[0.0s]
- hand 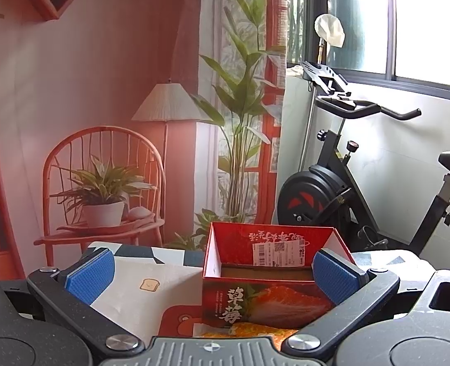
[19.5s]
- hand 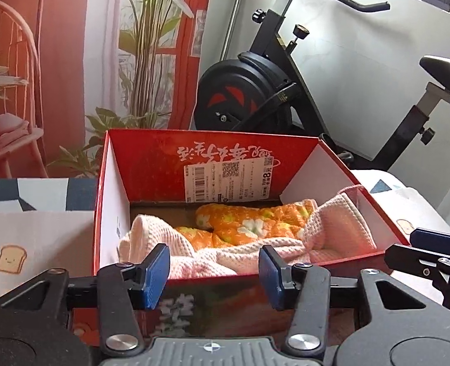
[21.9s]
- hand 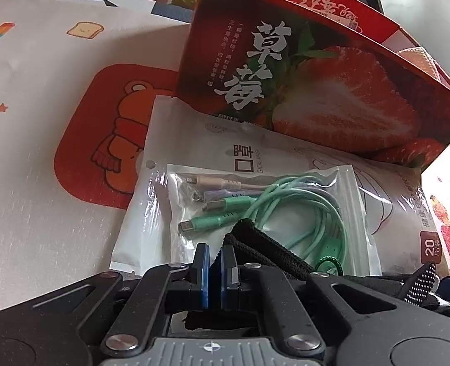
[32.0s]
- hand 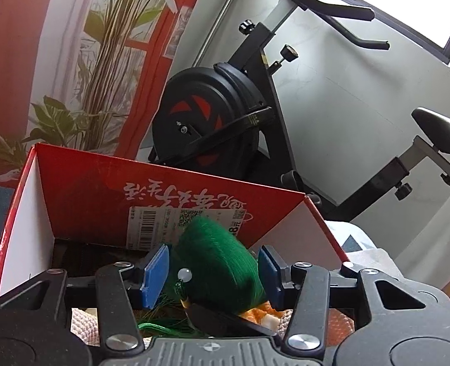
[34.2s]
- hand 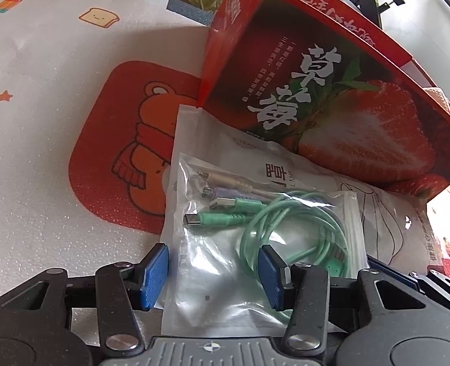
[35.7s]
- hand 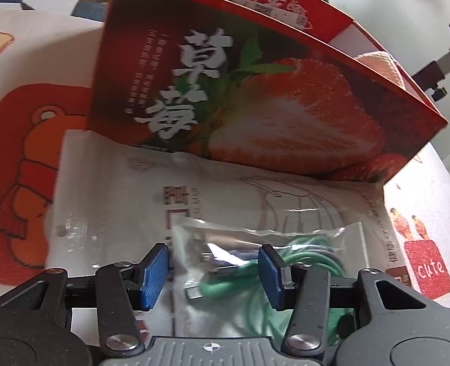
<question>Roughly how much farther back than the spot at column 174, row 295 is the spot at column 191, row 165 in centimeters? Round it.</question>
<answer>8 cm</answer>
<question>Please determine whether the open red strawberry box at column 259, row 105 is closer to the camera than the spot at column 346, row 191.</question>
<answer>yes</answer>
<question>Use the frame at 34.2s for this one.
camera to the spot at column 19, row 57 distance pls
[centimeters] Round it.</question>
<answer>21 cm</answer>
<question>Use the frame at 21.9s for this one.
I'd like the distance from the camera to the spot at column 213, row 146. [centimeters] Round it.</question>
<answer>25 cm</answer>
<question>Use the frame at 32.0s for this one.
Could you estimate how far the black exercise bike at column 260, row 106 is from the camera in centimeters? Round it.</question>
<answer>96 cm</answer>
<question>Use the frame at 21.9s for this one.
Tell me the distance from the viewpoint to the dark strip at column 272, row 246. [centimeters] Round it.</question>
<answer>17 cm</answer>
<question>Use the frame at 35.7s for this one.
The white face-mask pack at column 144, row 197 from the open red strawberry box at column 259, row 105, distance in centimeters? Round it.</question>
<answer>10 cm</answer>
